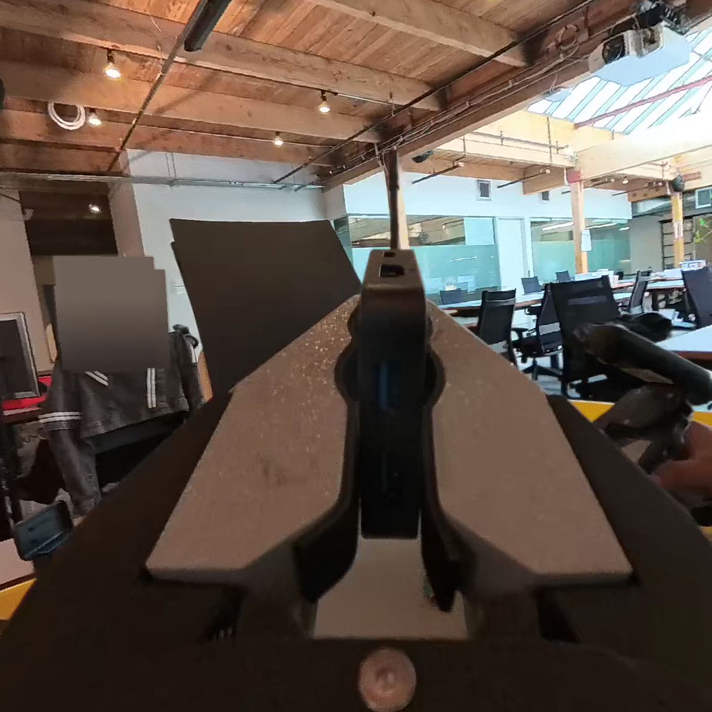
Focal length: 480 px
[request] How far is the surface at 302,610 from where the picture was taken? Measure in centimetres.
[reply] That's 7.4 cm.
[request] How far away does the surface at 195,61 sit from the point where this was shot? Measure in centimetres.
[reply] Close to 414.0 cm.
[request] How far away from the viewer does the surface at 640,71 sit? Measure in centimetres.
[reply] The depth is 361.5 cm.
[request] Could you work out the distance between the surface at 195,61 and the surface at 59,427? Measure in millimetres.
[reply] I'd say 3615 mm.
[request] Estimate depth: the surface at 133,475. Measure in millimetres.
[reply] I'd estimate 81 mm.
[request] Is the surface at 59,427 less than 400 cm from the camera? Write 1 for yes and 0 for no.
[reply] 1
